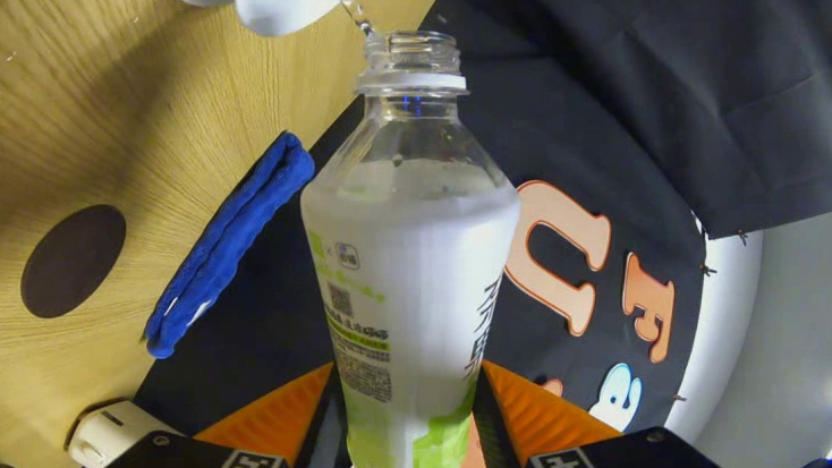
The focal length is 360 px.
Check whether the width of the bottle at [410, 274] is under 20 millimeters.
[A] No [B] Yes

A

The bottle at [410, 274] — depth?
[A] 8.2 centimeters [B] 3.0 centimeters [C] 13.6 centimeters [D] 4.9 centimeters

A

